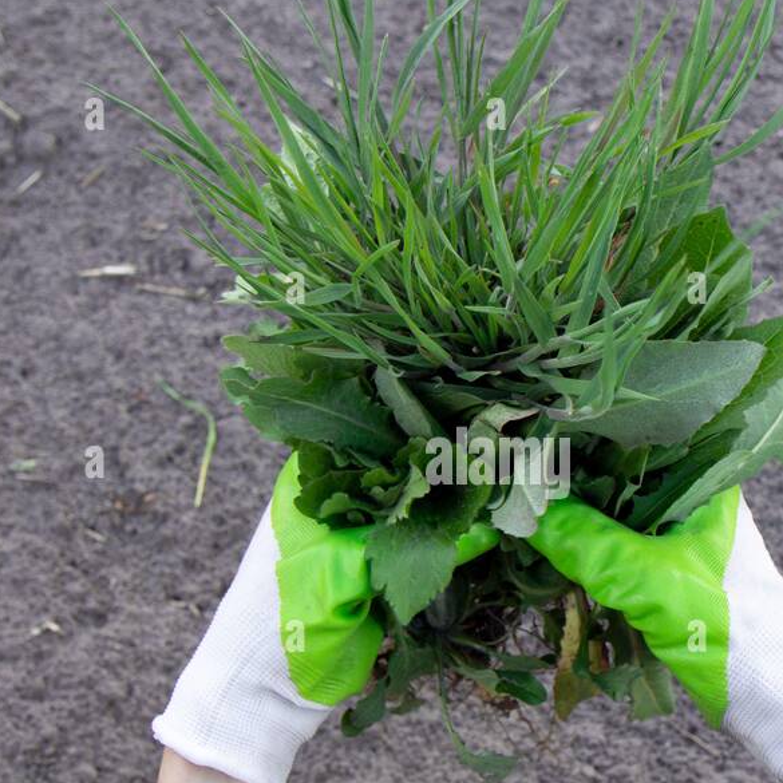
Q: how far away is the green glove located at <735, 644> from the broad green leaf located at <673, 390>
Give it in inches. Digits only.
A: 5.8
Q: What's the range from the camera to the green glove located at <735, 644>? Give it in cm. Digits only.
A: 69.9
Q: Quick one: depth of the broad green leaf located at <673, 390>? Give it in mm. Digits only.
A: 602
